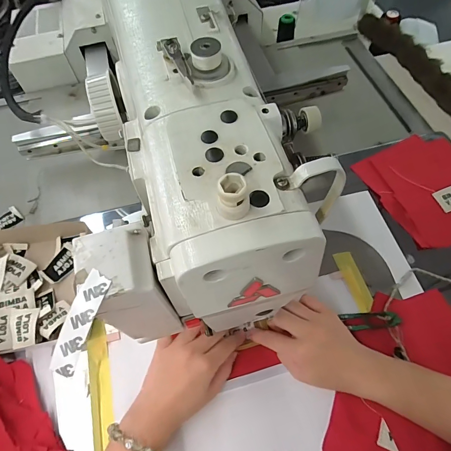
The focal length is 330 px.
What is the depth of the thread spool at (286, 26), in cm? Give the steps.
Edge pixels: (288, 13), (284, 41)
Actual size ≈ 6.8 cm
Size in the image = √((288 - 284)² + (41 - 13)²) = 28 px
Depth = focal length · actual size / size in the image = 330 · 6.8 / 28 = 80.1 cm
